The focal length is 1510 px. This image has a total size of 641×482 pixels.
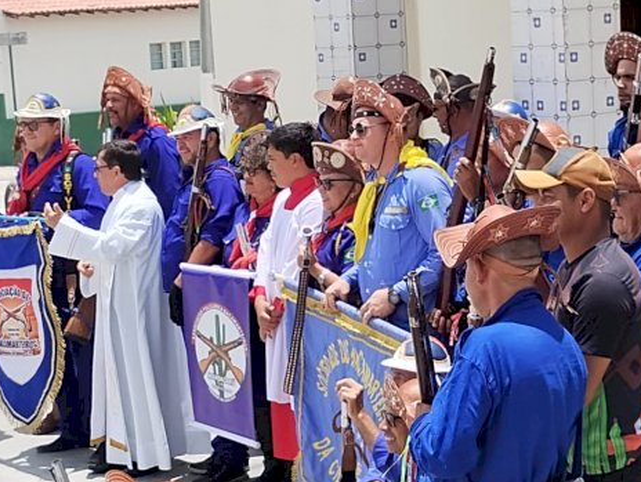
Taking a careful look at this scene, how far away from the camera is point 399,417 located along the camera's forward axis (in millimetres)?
4626

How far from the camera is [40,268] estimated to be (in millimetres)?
8555

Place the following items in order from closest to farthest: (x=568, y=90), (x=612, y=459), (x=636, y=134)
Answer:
(x=612, y=459) → (x=636, y=134) → (x=568, y=90)

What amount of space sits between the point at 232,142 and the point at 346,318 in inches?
110

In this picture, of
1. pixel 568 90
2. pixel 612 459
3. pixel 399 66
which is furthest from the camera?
pixel 399 66

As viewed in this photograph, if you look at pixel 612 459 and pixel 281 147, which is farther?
pixel 281 147

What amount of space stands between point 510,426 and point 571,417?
213mm

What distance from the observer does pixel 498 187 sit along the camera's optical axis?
635cm

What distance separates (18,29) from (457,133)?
3659 cm

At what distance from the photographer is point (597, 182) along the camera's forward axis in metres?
4.73

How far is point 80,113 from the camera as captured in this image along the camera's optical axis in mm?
42130

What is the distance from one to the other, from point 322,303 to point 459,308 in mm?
788

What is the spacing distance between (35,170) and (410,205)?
3233mm

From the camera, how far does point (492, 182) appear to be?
249 inches

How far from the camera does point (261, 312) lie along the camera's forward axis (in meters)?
7.26

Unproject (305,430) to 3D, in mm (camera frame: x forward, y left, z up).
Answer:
(6962, 66, -869)

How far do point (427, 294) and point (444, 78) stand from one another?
2.36 metres

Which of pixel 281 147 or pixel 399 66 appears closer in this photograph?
pixel 281 147

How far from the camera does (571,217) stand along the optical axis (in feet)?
15.6

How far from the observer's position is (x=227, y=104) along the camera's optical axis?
9291mm

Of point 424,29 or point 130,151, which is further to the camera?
point 424,29

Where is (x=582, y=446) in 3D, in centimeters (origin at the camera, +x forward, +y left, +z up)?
(458, -80, -63)

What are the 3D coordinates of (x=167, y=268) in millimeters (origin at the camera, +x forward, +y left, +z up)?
(8097, 811, -147)
